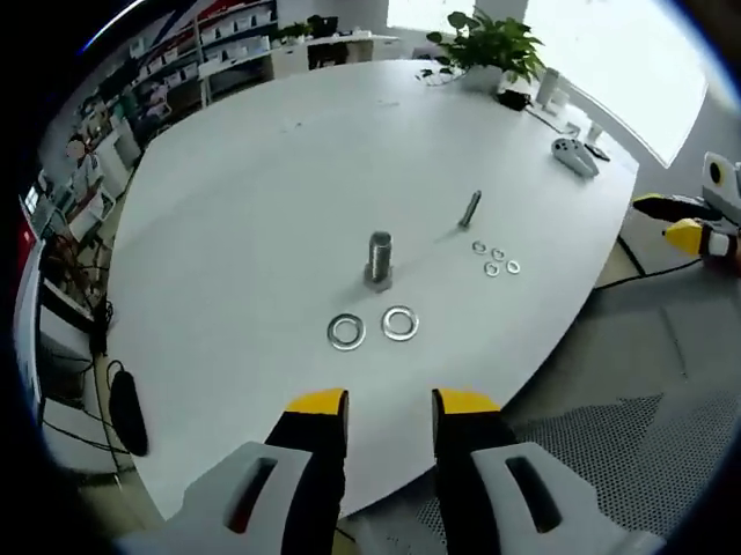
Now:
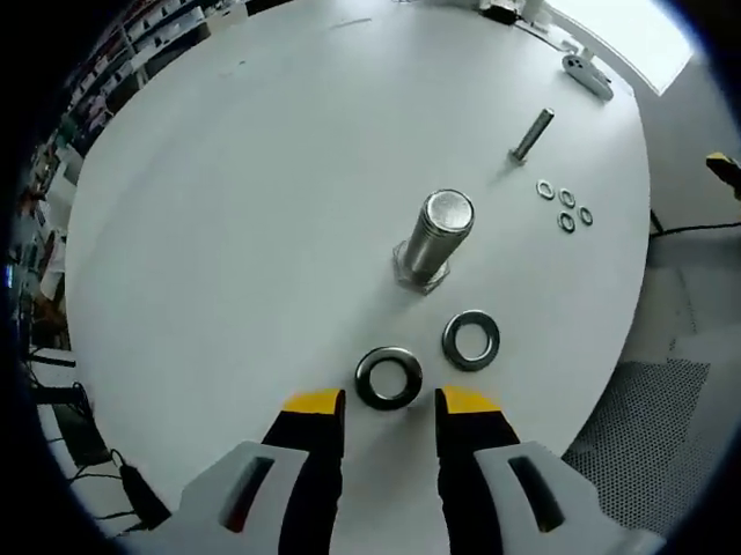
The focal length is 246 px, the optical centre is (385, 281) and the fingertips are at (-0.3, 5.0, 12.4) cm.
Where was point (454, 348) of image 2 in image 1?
[388, 325]
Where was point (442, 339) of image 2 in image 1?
[382, 318]
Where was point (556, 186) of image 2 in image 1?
[490, 246]
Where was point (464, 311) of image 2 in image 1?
[399, 305]
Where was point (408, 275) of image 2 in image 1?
[369, 280]
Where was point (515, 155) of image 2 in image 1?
[461, 223]
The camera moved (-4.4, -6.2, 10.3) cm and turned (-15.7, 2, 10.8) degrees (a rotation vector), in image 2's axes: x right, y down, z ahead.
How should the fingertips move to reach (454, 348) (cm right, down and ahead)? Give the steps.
In image 1: (388, 325)
Lens distortion: small
Corrected for the turn = (388, 325) rotated by (15.7, -2, -10.8) degrees = (381, 257)
Disparity in y = 257 - 348 = -91 px
Pixels from centre = 257 - 281 = -24 px
Depth = (focal length · move down - pixels from centre · move ahead) / disparity = (246 · (-6.2) - (-24) · 10.3) / (-91) = (-1525.2 - (-247.2)) / (-91) = -1278 / (-91) = 14.0 cm
Right of the camera ≈ 4.2 cm
Down from the camera ≈ 4.1 cm
Offset = (right, down, depth) - fingertips = (4.2, 4.1, 14.0) - (-0.3, 5.0, 12.4) = (4.5, -0.9, 1.6) cm
Would the fingertips close on that exact spot? no
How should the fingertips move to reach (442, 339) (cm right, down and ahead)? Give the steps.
In image 1: (382, 318)
Lens distortion: small
Corrected for the turn = (382, 318) rotated by (15.7, -2, -10.8) degrees = (374, 251)
Disparity in y = 251 - 339 = -88 px
Pixels from centre = 251 - 281 = -30 px
Depth = (focal length · move down - pixels from centre · move ahead) / disparity = (246 · (-6.2) - (-30) · 10.3) / (-88) = (-1525.2 - (-309)) / (-88) = -1216.2 / (-88) = 13.8 cm
Right of the camera ≈ 3.4 cm
Down from the camera ≈ 3.4 cm
Offset = (right, down, depth) - fingertips = (3.4, 3.4, 13.8) - (-0.3, 5.0, 12.4) = (3.7, -1.6, 1.4) cm
Would the fingertips close on that exact spot? maybe
